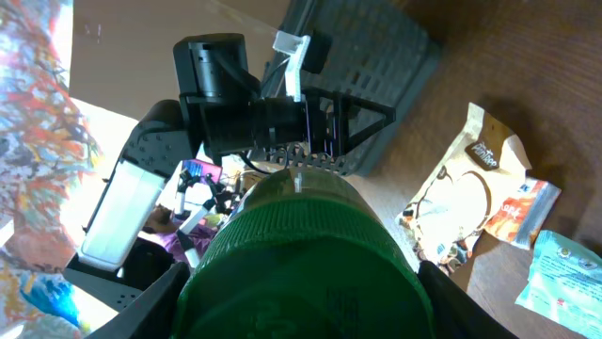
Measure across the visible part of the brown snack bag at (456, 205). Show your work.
Real size ≈ 21.4 cm
Endpoints: (422, 259), (507, 127)
Size in pixels = √((507 - 422)² + (259 - 127)²) = 157 px
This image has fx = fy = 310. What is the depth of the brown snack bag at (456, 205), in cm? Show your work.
Depth = focal length · real size / size in pixels = 310 · 21.4 / 157 = 42.3 cm
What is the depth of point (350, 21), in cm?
52.2
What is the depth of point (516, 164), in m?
0.344
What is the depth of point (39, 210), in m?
3.134
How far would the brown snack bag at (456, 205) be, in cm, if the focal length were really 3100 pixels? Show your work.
Depth = focal length · real size / size in pixels = 3100 · 21.4 / 157 = 422.5 cm
